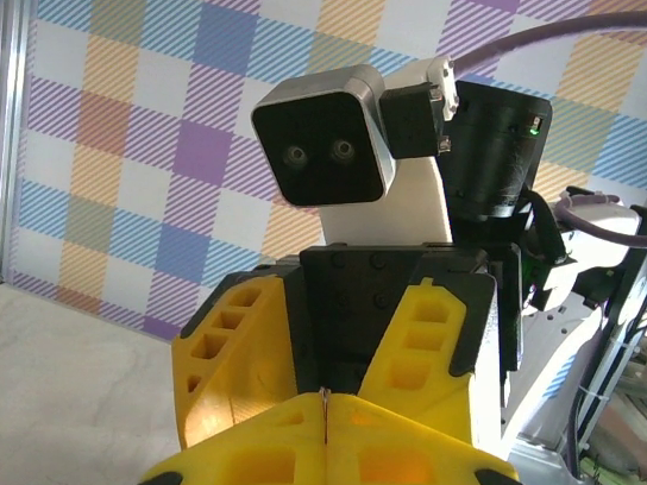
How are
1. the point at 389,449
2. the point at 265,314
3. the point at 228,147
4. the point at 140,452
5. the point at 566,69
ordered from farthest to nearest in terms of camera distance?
the point at 228,147 > the point at 566,69 > the point at 140,452 > the point at 265,314 > the point at 389,449

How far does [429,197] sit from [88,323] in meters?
0.713

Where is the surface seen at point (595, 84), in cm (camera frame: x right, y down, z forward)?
(37.2, -21.6, 63.6)

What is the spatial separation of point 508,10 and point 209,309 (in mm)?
652

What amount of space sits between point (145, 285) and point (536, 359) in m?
0.644

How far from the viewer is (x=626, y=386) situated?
3.447 ft

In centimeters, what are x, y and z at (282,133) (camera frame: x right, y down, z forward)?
(-1.4, -3.7, 15.9)

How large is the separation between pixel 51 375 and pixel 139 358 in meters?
0.118

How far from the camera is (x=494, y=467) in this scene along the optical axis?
0.064 meters

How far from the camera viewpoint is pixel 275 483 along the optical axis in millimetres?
73

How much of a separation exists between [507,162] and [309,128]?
0.350 ft

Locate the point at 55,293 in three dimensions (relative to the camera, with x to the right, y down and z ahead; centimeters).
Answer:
(-49.5, 9.3, 85.3)

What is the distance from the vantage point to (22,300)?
74.4 cm

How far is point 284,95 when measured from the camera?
15.6 centimetres

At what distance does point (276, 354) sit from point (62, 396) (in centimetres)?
53.2

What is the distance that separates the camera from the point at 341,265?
173 millimetres

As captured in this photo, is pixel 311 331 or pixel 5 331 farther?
pixel 5 331

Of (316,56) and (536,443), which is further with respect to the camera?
(536,443)

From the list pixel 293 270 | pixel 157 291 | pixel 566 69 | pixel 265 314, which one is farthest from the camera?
pixel 157 291

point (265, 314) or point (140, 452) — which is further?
point (140, 452)

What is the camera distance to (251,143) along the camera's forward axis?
28.90 inches

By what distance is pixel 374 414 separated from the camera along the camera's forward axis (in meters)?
0.081

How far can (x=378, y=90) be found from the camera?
14.9 cm
